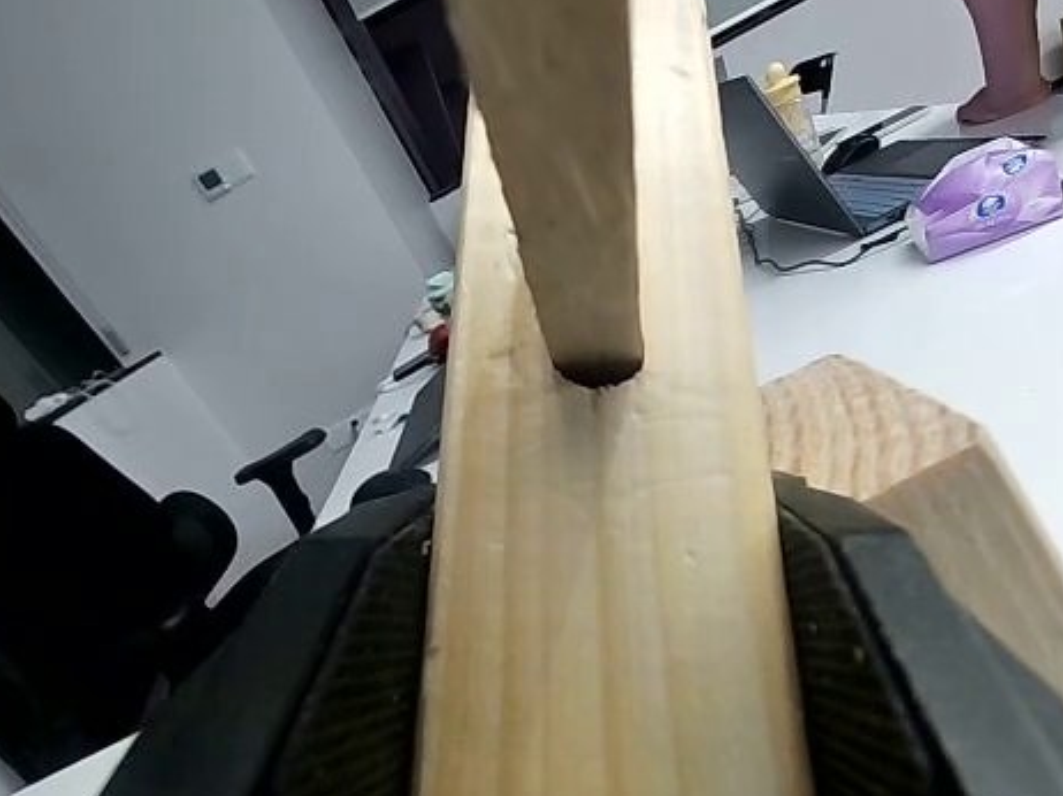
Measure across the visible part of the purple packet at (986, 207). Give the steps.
True span ≈ 8.7 cm
Opposite edges: (966, 153), (998, 237)
Span in pixels = √((998 − 966)² + (237 − 153)²) = 90 px
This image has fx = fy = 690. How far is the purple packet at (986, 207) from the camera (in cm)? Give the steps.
Distance from the camera = focal length × true span ÷ span in pixels = 690 × 8.7 ÷ 90 = 66.7 cm
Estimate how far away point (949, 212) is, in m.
0.671
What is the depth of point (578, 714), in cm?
7.4
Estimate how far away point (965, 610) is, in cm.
6.3
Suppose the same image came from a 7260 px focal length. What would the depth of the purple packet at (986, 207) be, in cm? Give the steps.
Distance from the camera = focal length × true span ÷ span in pixels = 7260 × 8.7 ÷ 90 = 701.8 cm
